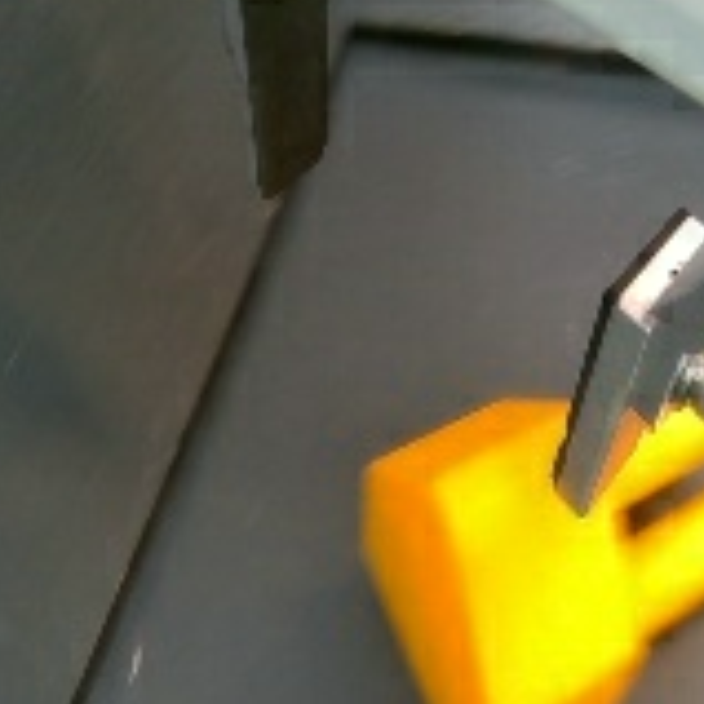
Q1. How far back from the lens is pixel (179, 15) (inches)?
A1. Roughly 10.5 in.

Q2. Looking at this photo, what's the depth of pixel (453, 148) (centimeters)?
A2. Pixel (453, 148) sits about 30.0 cm away.

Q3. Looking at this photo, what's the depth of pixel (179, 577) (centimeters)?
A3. The depth is 20.7 cm.

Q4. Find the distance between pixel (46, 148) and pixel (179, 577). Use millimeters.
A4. Somewhere around 105 mm.

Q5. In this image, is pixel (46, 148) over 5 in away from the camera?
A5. Yes

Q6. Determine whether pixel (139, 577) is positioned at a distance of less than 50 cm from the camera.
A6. Yes

